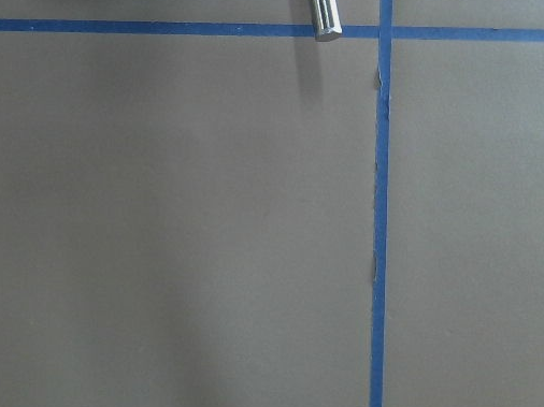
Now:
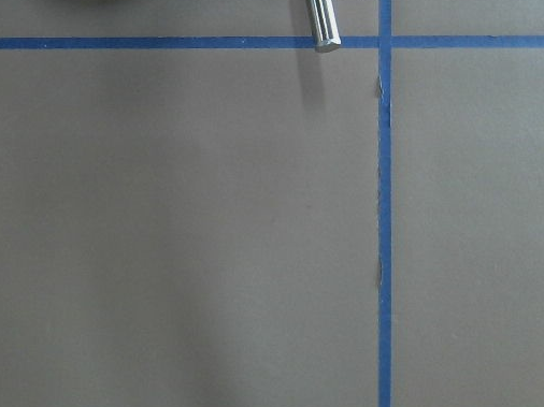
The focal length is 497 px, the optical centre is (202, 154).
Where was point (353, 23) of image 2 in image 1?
[353, 11]
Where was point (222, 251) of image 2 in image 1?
[213, 245]
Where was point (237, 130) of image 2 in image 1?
[231, 120]
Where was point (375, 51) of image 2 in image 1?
[375, 41]
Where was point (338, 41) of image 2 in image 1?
[339, 30]
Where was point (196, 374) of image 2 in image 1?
[185, 370]
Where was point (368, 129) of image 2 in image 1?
[366, 122]
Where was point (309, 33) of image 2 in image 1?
[308, 21]
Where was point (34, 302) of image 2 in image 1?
[18, 295]
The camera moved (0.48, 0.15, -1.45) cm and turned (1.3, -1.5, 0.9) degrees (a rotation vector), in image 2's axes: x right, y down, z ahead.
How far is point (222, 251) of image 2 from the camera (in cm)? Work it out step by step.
In image 1: (213, 245)
Lens distortion: small
Corrected for the turn = (213, 245) rotated by (-1.3, 1.5, -0.9) degrees = (228, 257)
Shift in x = 228 − 222 = 6 px, too small to triangulate
Depth ≈ 41.7 cm
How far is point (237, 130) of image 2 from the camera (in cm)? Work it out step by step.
In image 1: (231, 120)
Lens distortion: small
Corrected for the turn = (231, 120) rotated by (-1.3, 1.5, -0.9) degrees = (244, 131)
Shift in x = 244 − 237 = 7 px, too small to triangulate
Depth ≈ 41.9 cm
